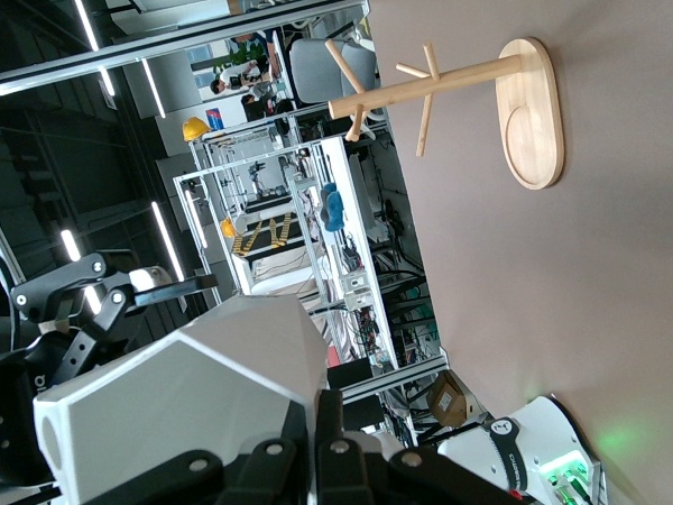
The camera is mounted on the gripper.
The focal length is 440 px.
1. in the picture how much farther away the spot at pixel x=500, y=79 is than the spot at pixel x=453, y=497
Use centimetres. Number only.
59.7
2. in the picture how much farther away the spot at pixel x=609, y=186 is than the spot at pixel x=250, y=439
Use centimetres. Number only.
36.4
3. Is the spot at pixel x=75, y=328 nearer to the camera than the spot at pixel x=650, y=251, or the other way round?
spot at pixel x=75, y=328
4. What distance separates the spot at pixel x=583, y=47 from the camera, in centimetres? Number only.
51.7
